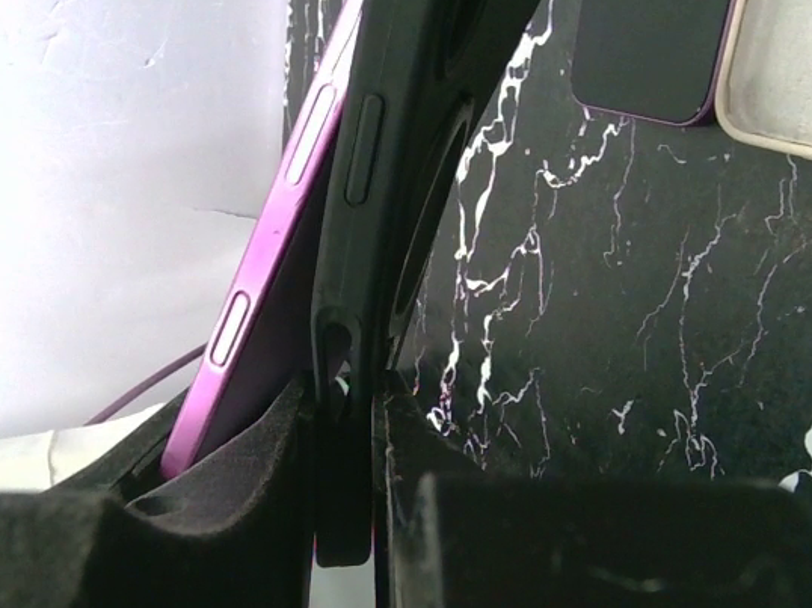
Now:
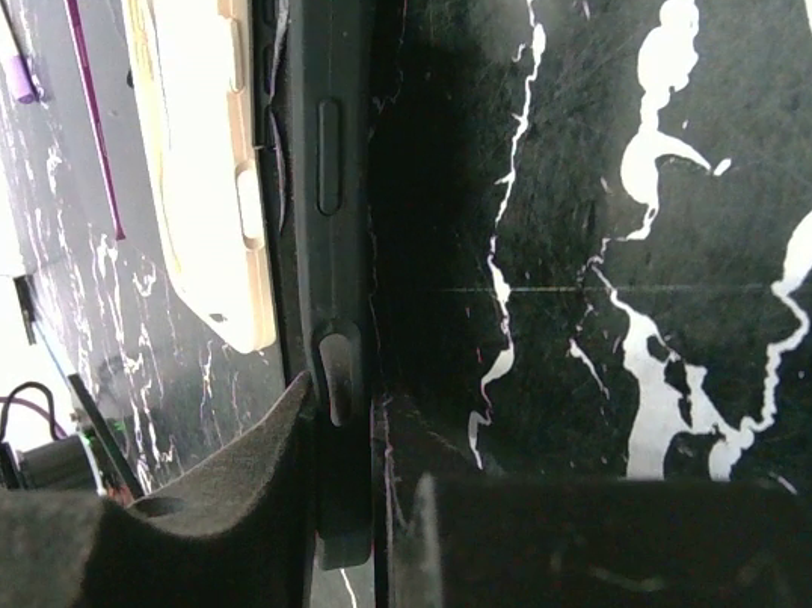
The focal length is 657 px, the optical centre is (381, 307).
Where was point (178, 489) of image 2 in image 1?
on the gripper
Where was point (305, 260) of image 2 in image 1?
moved
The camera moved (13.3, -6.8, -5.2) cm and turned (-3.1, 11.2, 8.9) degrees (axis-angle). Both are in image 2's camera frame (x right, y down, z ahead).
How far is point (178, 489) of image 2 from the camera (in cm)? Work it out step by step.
Match in image 1: it moves with the camera, so can't triangulate
Depth: about 8.0 cm
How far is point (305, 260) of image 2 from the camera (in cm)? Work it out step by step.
Match in image 1: it moved, so can't triangulate
Depth: about 10.8 cm
